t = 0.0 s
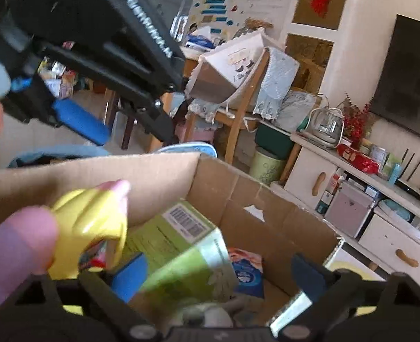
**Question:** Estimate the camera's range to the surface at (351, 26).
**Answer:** 120.6 centimeters.

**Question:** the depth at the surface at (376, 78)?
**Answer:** 114.3 centimeters.

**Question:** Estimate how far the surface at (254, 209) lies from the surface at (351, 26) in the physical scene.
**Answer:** 153.6 centimeters.

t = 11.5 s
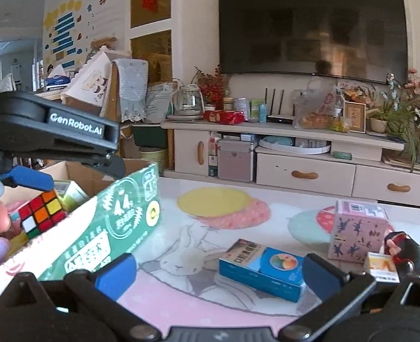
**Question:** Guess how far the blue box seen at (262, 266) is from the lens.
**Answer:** 24.5 centimeters.

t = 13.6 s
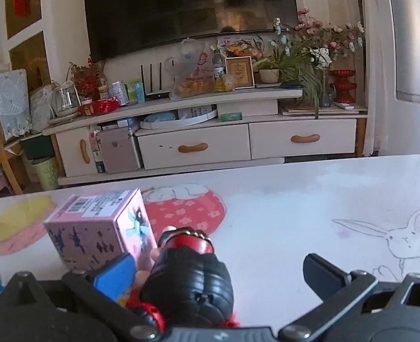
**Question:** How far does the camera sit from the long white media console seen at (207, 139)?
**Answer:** 110.6 centimeters.

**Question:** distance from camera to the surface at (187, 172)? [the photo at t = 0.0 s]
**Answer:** 30.0 centimeters.

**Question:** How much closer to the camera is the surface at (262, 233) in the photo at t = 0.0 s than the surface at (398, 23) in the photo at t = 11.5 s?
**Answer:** 69.5 centimeters.

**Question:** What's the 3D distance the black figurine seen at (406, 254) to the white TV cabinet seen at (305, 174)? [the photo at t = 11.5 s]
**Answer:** 101.0 centimeters.

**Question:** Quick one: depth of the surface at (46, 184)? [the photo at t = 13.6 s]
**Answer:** 129.5 centimeters.

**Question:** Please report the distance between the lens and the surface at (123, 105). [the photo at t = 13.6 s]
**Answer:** 122.0 centimeters.

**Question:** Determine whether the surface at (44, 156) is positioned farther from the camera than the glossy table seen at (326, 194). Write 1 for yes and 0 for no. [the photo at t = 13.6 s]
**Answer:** 1

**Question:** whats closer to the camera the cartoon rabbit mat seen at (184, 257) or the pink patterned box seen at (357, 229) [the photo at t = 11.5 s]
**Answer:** The pink patterned box.

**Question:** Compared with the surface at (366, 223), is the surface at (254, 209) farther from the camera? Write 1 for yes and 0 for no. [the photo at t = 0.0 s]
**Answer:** 0

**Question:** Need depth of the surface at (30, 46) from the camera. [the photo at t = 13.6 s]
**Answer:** 123.4 centimeters.

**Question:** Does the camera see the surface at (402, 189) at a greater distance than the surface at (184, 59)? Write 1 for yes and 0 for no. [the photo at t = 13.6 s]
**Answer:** 0

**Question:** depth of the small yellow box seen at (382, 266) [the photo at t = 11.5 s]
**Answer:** 20.8 centimeters.

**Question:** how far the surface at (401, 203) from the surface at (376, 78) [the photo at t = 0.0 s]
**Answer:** 70.5 centimeters.

